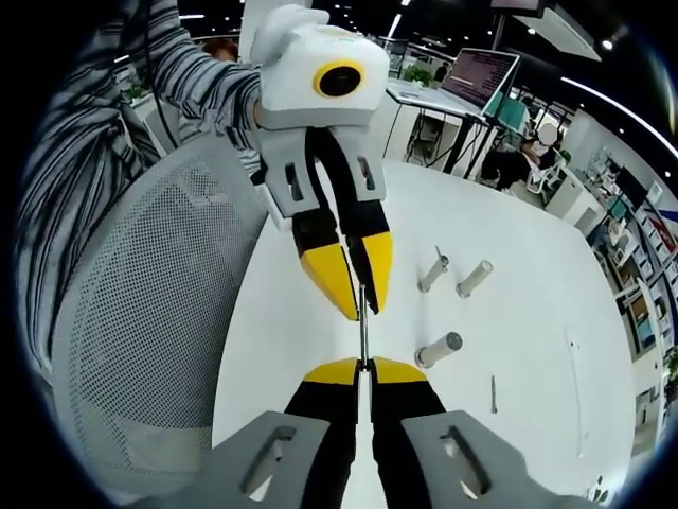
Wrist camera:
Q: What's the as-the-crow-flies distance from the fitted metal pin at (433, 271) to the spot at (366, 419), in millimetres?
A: 186 millimetres
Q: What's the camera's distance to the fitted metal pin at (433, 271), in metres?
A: 0.261 metres
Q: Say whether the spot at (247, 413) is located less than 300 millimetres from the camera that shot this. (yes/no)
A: yes
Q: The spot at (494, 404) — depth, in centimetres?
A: 19.7 centimetres
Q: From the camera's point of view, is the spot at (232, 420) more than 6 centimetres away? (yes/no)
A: yes
